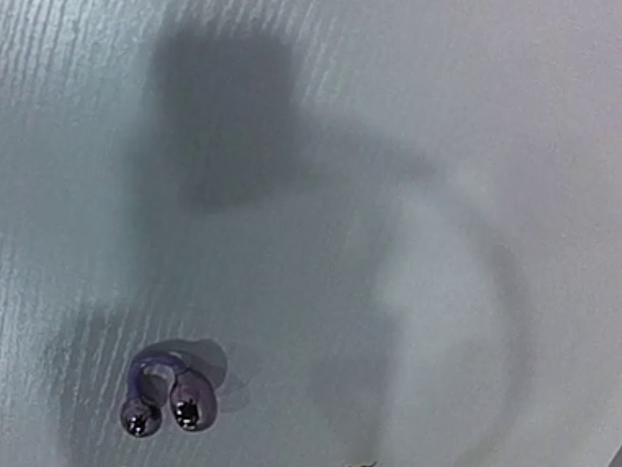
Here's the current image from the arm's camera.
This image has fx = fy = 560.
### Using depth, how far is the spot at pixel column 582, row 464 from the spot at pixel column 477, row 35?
23.7 cm

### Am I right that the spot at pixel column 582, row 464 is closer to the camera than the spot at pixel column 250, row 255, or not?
No

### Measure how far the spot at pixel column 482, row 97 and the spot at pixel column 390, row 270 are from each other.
6.2 cm

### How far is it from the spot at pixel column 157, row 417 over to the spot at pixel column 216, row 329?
3.2 cm

